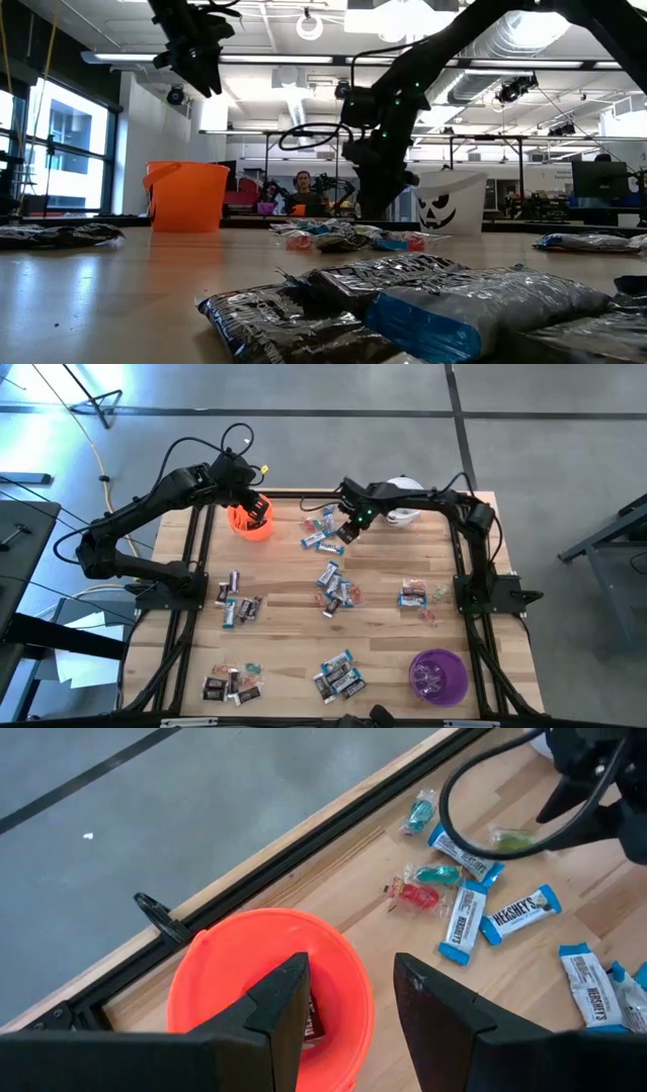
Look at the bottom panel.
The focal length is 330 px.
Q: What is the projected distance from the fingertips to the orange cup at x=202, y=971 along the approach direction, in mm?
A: 133mm
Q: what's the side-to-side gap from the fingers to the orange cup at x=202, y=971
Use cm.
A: 10.9cm to the left
